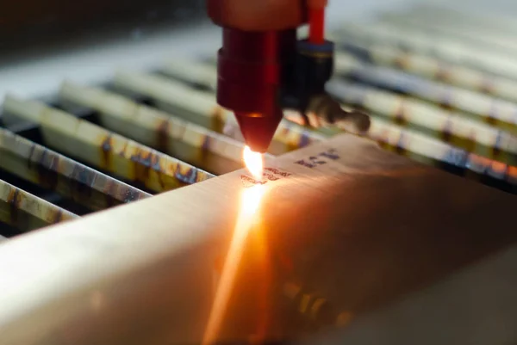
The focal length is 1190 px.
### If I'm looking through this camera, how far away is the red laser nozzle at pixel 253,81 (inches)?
18.5

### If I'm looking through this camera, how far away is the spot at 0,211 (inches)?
21.6

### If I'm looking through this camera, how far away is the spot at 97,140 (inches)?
24.1

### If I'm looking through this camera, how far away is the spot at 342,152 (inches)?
22.9

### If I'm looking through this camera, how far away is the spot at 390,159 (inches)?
22.7

